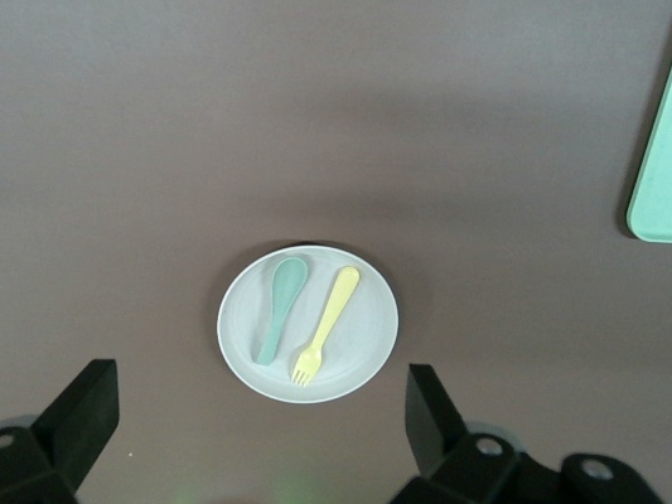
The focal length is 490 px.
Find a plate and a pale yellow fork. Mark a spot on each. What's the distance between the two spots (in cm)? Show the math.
Plate: pixel (361, 339), depth ≈ 56.8 cm
Pale yellow fork: pixel (310, 359), depth ≈ 56.1 cm
Offset across the image ≈ 6.3 cm
Depth offset = 56.8 - 56.1 = 0.7 cm
Total distance = sqrt(offset across the image^2 + depth offset^2) = sqrt(6.3^2 + 0.7^2) = 6.3 cm
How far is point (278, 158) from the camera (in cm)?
50.2
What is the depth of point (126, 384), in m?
0.569
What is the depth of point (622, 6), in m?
0.481
